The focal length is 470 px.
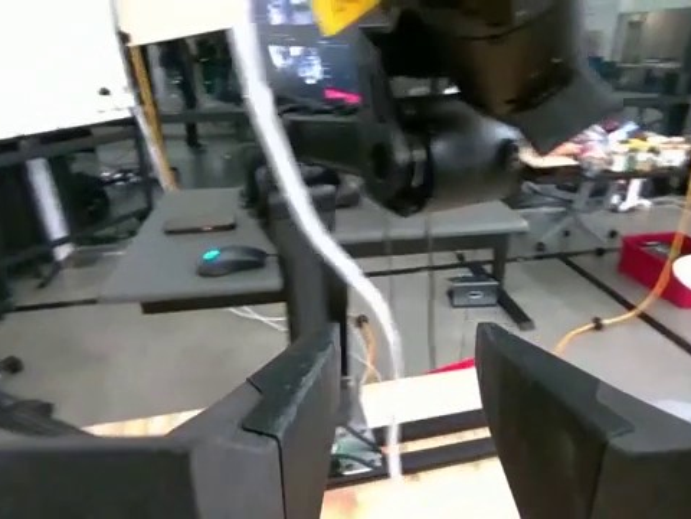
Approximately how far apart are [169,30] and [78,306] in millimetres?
1745

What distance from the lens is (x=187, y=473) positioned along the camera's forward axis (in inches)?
1.42

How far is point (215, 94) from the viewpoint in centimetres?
339.8

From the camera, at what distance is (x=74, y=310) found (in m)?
2.556

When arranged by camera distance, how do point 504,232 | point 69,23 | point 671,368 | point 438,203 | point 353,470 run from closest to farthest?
point 438,203 → point 353,470 → point 504,232 → point 671,368 → point 69,23

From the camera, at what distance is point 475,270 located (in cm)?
281.1

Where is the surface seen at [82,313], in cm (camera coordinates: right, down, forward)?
(-139.3, 28.7, 252.2)

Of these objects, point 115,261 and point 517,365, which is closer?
point 517,365

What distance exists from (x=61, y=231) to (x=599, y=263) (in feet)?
11.208

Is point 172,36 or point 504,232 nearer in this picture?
point 504,232

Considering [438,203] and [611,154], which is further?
[611,154]

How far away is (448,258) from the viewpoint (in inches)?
119.87

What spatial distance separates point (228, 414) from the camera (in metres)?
0.064

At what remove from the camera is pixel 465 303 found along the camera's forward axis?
8.361ft

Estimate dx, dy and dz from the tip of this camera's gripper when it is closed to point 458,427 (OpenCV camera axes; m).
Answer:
(0.152, 0.229, 0.568)

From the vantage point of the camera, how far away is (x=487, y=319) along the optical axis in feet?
7.927

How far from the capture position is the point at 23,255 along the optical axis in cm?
254.2

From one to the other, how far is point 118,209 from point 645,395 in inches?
128.82

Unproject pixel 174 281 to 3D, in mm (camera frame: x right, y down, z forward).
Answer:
(-305, 40, 848)

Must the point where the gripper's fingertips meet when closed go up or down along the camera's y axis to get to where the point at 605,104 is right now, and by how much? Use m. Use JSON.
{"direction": "up", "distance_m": 0.080}

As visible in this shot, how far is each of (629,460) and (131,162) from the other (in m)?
3.686

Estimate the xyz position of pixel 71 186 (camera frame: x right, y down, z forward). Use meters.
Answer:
(-1.702, -0.452, 2.954)

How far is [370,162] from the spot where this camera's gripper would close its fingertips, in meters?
0.137

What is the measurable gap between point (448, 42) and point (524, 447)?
13.9 centimetres

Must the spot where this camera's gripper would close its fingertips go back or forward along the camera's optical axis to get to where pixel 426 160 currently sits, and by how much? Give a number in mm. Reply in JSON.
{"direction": "forward", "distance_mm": 100}

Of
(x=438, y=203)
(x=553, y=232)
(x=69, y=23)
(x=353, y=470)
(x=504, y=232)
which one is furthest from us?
(x=553, y=232)

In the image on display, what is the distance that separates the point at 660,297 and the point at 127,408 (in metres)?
2.767
